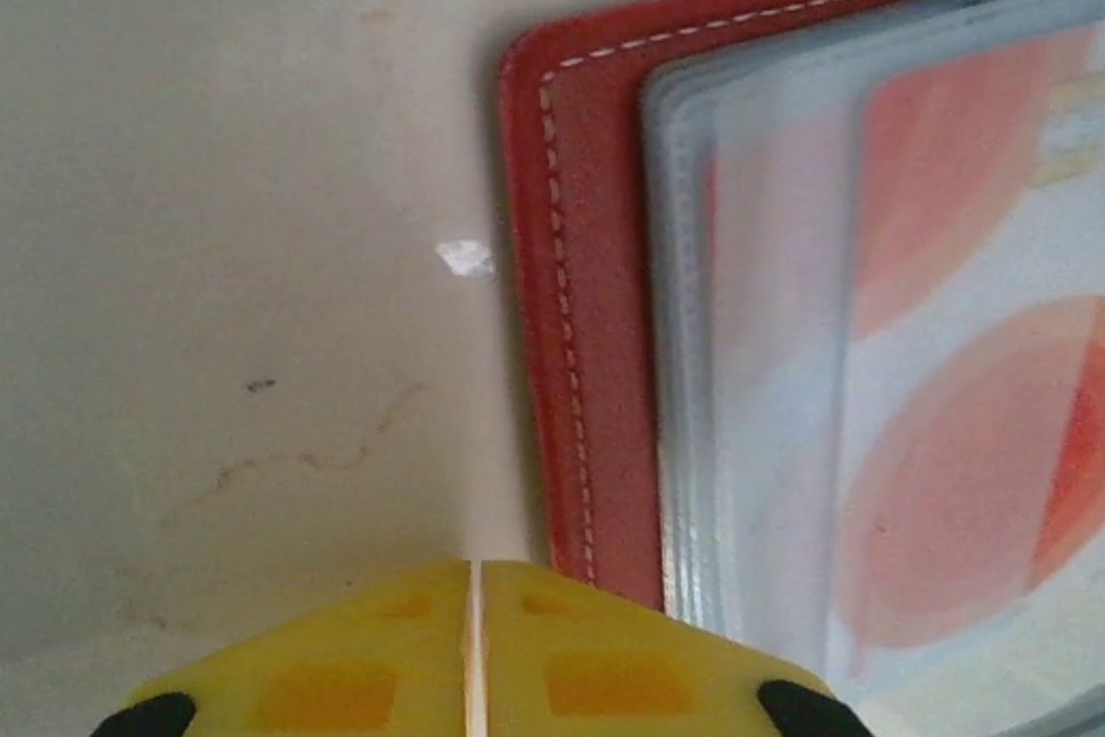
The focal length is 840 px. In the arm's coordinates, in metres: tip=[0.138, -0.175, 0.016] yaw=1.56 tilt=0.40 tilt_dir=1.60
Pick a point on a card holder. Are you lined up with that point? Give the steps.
Card holder: at (580, 314)
Going straight down, the gripper lands at: (463, 579)
Gap right in the image ≈ 0.013 m
Gap up in the image ≈ 0.033 m
Image right, in the arm's axes = (cos(yaw), sin(yaw)) = (cos(1.56), sin(1.56)) = (0.011, 1.000)
Image up, in the arm's axes = (-sin(yaw), cos(yaw)) = (-1.000, 0.011)
Move = gap right × image right + gap up × image up = 0.013 × (0.011, 1.000) + 0.033 × (-1.000, 0.011) = (-0.033, 0.013) m
New position = tip + move = (0.138, -0.175) + (-0.033, 0.013) = (0.105, -0.162) m
Length of the move = √((-0.033)² + 0.013²) = 0.035 m
Lined up (within 0.02 m)? 0.035 ≥ 0.02, so no
